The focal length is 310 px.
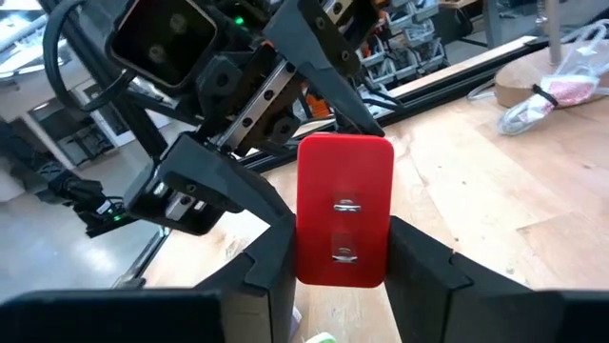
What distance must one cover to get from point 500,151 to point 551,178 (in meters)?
0.075

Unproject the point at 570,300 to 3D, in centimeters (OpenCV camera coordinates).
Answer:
(3.1, 1.5, 3.5)

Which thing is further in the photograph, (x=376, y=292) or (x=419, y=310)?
(x=376, y=292)

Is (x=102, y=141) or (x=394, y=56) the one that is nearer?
(x=394, y=56)

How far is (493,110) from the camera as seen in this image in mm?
438

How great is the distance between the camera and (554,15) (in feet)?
1.236

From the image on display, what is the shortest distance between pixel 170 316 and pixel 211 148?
0.143m

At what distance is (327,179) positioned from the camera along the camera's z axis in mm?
89

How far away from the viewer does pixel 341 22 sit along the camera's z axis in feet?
0.582

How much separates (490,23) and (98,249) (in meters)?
3.915

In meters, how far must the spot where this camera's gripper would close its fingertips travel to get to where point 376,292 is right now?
0.185

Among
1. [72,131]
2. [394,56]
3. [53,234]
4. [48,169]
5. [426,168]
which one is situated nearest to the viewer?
[426,168]

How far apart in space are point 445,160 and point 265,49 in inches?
11.84

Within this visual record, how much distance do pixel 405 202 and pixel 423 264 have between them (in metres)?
0.295

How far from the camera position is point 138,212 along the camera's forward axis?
17.0cm

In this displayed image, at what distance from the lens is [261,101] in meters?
0.173

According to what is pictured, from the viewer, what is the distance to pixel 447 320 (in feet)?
0.199

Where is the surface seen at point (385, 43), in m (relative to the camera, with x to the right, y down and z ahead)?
(0.520, -0.845, 1.997)

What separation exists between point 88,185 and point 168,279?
0.372m

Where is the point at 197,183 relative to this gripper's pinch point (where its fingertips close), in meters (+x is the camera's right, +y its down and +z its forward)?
(-0.067, -0.013, 0.052)

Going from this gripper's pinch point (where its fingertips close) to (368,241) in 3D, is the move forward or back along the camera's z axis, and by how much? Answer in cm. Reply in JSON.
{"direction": "back", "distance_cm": 1.9}

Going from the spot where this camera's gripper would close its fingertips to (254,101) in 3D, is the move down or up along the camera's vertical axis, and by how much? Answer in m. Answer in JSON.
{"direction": "up", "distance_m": 0.059}

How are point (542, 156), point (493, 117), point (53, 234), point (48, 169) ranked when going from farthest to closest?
point (53, 234) > point (48, 169) > point (493, 117) > point (542, 156)

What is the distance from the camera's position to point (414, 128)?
19.63 inches

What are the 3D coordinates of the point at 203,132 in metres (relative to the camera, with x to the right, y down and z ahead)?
(-0.059, -0.023, 0.176)

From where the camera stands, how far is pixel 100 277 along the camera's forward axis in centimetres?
252.9
